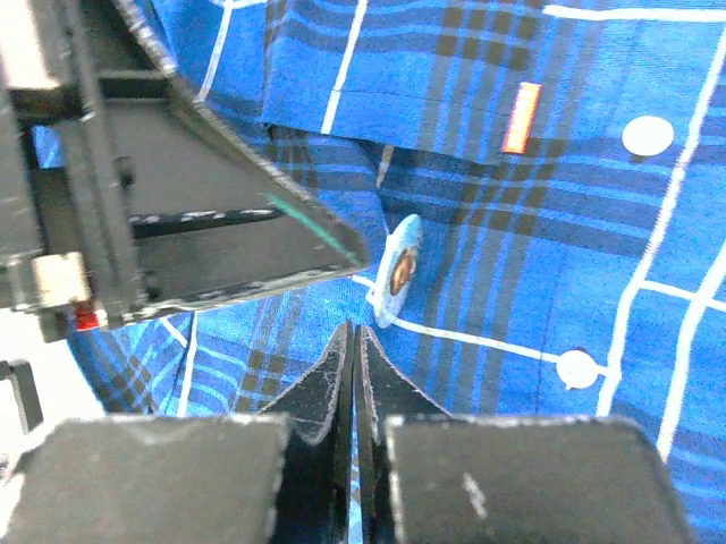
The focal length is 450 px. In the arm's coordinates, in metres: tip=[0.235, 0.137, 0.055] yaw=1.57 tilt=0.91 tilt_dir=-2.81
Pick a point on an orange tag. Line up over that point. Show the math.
Orange tag: pixel (525, 104)
Where the gripper would land: (385, 323)
Error right in the picture ≈ 0.052 m
Error up in the picture ≈ 0.083 m
Picture right, in the arm's axes = (cos(yaw), sin(yaw)) = (cos(1.57), sin(1.57)) = (0.001, 1.000)
Picture up, in the arm's axes = (-sin(yaw), cos(yaw)) = (-1.000, 0.001)
Move = error right × picture right + error up × picture up = 0.052 × (0.001, 1.000) + 0.083 × (-1.000, 0.001) = (-0.083, 0.052) m
Target = tip + move = (0.235, 0.137) + (-0.083, 0.052) = (0.152, 0.189) m
Length of the move = √((-0.083)² + 0.052²) = 0.098 m
Lined up already (within 0.02 m)? 0.098 ≥ 0.02, so no
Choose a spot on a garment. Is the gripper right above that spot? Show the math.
Garment: pixel (579, 243)
Where the gripper would land: (385, 323)
Error right in the picture ≈ 0.070 m
Error up in the picture ≈ 0.031 m
Picture right, in the arm's axes = (cos(yaw), sin(yaw)) = (cos(1.57), sin(1.57)) = (0.001, 1.000)
Picture up, in the arm's axes = (-sin(yaw), cos(yaw)) = (-1.000, 0.001)
Move = error right × picture right + error up × picture up = 0.070 × (0.001, 1.000) + 0.031 × (-1.000, 0.001) = (-0.031, 0.070) m
Target = tip + move = (0.235, 0.137) + (-0.031, 0.070) = (0.204, 0.207) m
Length of the move = √((-0.031)² + 0.070²) = 0.077 m
Lined up (within 0.02 m)? 0.077 ≥ 0.02, so no
